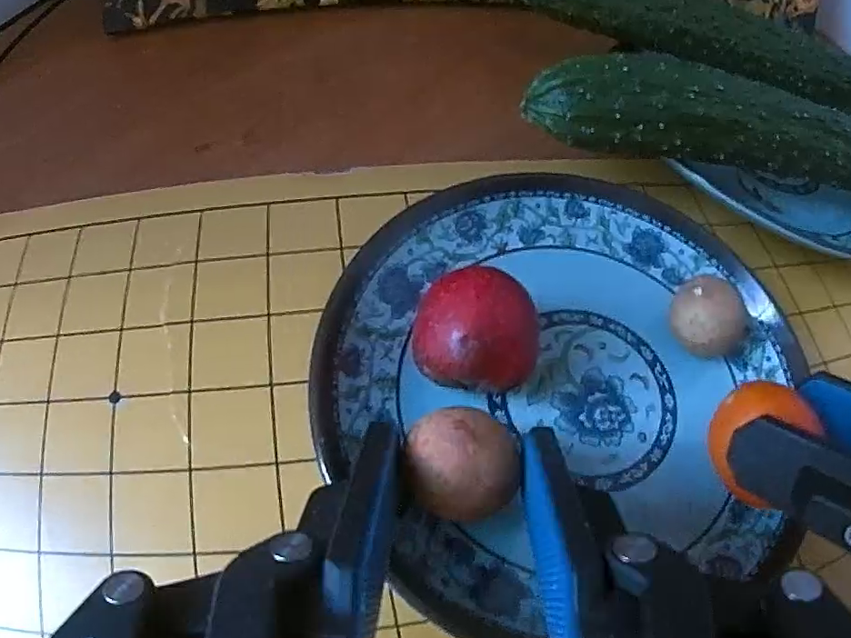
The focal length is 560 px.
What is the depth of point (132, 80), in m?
0.220
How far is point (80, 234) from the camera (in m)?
0.162
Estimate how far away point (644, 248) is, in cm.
18.1
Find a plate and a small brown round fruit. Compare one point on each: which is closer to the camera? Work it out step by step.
Plate: pixel (602, 257), depth: about 18.0 cm
Small brown round fruit: pixel (460, 450), depth: about 10.9 cm
Depths: 10.9 < 18.0
Closer to the camera: small brown round fruit
